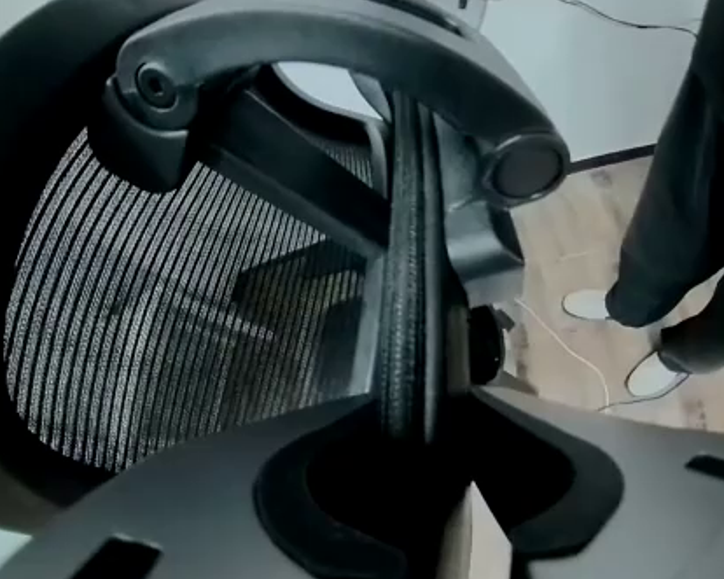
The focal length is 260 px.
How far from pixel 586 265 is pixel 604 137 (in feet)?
2.285

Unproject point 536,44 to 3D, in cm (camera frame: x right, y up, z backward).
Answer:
(60.1, 95.8, -61.9)

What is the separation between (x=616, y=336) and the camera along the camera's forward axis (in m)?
0.683

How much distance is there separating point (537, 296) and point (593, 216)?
488 millimetres

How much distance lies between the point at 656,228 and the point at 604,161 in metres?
1.021

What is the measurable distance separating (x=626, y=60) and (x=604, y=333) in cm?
118.7

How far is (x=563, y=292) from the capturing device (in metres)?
0.860

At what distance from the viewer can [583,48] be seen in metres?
0.552

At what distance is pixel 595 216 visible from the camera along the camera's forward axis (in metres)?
0.854

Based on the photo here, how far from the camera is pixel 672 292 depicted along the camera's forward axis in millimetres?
352

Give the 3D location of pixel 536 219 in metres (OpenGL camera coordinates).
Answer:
(0.807, 0.333, -1.032)

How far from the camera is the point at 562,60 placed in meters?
0.628

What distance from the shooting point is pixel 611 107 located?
0.684 meters

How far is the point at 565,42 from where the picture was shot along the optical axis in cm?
56.7

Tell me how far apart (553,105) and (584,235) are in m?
0.617

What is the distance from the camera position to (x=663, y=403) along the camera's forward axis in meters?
0.503

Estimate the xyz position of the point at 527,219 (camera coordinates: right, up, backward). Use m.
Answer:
(0.774, 0.336, -1.058)

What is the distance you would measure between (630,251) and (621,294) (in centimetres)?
20.6
